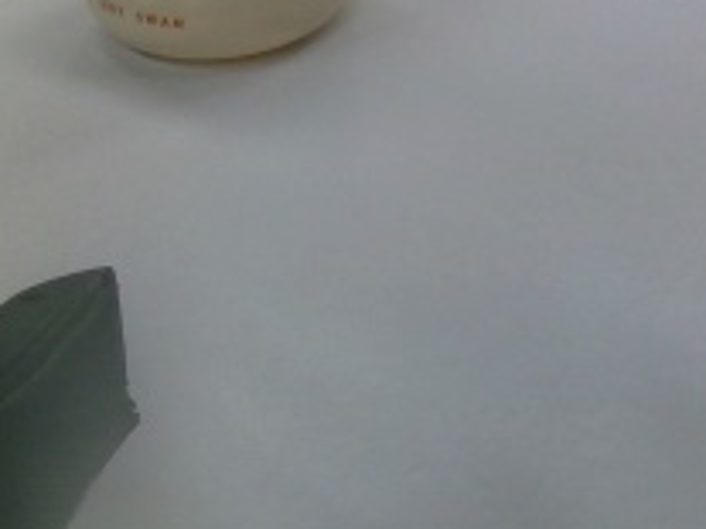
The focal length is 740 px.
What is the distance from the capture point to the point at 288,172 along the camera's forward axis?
0.729 feet

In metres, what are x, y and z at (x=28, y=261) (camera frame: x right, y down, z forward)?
(-0.085, -0.001, 0.200)

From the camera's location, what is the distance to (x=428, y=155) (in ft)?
0.739

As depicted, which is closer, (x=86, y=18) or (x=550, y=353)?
(x=550, y=353)

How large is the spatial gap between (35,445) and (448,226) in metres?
0.143

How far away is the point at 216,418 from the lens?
0.162 m

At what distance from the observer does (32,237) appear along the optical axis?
207 mm

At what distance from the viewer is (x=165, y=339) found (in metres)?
0.178

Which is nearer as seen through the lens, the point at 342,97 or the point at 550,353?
the point at 550,353

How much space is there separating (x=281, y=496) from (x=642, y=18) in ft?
0.771

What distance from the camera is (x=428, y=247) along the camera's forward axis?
19.6 cm

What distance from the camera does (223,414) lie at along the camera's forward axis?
0.162 m

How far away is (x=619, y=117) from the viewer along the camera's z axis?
0.236 metres

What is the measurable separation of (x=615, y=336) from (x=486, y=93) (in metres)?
0.109

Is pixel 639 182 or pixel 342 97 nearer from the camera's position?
pixel 639 182

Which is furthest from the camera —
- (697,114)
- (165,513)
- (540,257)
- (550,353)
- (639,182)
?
(697,114)

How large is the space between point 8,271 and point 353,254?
3.55 inches

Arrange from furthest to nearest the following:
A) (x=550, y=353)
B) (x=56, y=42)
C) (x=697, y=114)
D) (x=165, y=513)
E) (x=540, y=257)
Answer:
(x=56, y=42), (x=697, y=114), (x=540, y=257), (x=550, y=353), (x=165, y=513)

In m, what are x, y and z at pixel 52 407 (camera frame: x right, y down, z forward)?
(-0.030, 0.014, 0.076)

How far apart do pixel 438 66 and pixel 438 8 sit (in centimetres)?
4.8

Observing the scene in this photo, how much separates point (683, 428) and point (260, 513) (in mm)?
89

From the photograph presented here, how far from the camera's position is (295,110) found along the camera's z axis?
24.6 centimetres

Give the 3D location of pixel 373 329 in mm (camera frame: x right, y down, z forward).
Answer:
(5, 15, 177)
